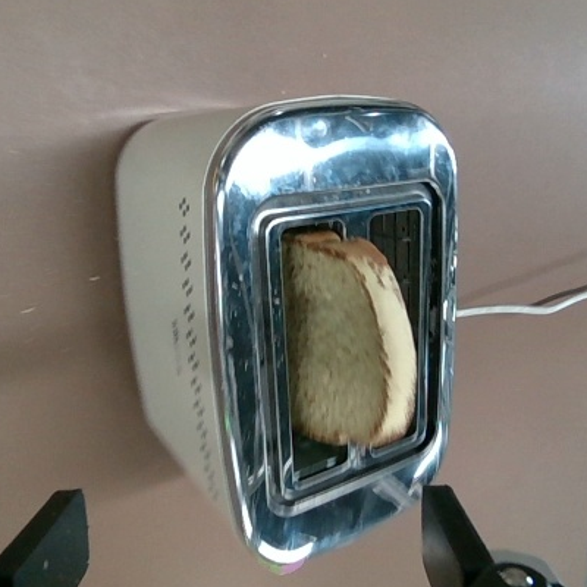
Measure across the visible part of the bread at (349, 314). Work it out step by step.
Real size ≈ 9.9 cm
Edge pixels: (345, 239), (357, 444)
Apparent size = sqrt((357 - 345)^2 + (444 - 239)^2) = 205 px
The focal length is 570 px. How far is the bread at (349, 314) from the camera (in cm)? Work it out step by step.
Depth = focal length * real size / apparent size = 570 * 9.9 / 205 = 27.5 cm
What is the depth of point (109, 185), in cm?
38.9
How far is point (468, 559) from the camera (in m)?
0.113
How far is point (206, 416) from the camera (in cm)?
29.1
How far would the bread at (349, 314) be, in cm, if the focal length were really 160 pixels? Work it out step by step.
Depth = focal length * real size / apparent size = 160 * 9.9 / 205 = 7.7 cm
